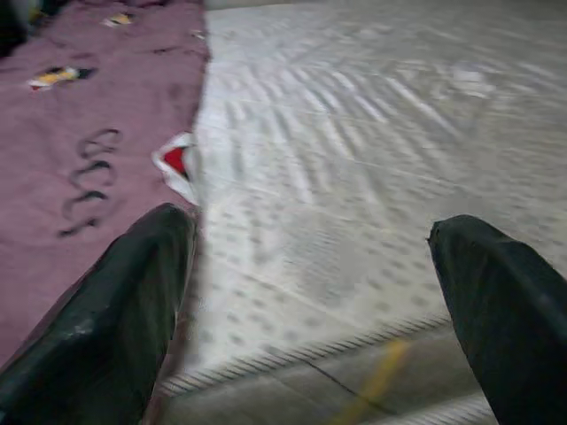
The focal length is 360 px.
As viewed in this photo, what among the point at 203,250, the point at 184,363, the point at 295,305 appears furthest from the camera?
the point at 203,250

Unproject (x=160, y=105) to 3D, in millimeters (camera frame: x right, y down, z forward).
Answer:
(-171, -145, 509)

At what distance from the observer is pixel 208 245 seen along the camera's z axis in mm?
332

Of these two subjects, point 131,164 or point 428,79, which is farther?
point 428,79

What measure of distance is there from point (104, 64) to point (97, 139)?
1.247 feet

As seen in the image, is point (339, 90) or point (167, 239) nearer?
point (167, 239)

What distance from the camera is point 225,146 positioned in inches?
19.03

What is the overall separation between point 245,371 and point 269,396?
0.074 ft

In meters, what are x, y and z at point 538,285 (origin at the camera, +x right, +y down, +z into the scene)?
(0.045, 0.014, 0.064)

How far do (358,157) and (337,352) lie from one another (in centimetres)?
26.1

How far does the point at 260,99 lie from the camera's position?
23.81 inches

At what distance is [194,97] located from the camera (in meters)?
0.58

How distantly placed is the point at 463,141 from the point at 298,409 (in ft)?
1.25

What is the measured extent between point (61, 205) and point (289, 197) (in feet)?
0.72

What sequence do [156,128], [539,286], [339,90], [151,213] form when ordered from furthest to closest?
[339,90] > [156,128] > [151,213] > [539,286]

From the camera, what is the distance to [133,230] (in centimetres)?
8.0

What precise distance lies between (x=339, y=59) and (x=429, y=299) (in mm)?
608

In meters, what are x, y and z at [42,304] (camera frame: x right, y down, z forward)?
(-0.171, 0.068, 0.257)

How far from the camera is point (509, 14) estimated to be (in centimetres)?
101.4

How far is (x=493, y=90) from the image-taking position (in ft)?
1.91

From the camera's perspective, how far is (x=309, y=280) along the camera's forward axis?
29.4 cm

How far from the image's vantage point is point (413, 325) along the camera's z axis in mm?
257
